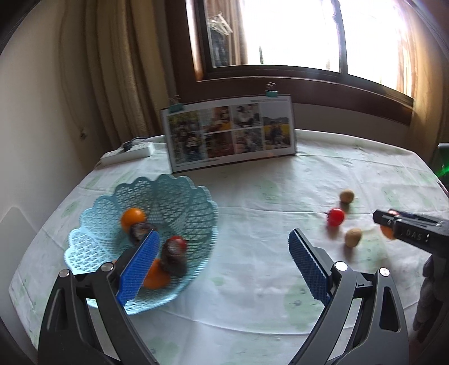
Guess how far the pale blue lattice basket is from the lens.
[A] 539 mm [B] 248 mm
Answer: B
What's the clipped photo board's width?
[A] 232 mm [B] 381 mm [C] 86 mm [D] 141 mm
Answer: D
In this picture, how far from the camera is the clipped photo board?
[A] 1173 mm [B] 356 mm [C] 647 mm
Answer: B
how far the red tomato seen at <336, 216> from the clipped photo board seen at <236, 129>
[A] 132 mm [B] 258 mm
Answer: B
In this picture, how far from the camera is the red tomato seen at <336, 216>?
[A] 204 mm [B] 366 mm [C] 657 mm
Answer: A
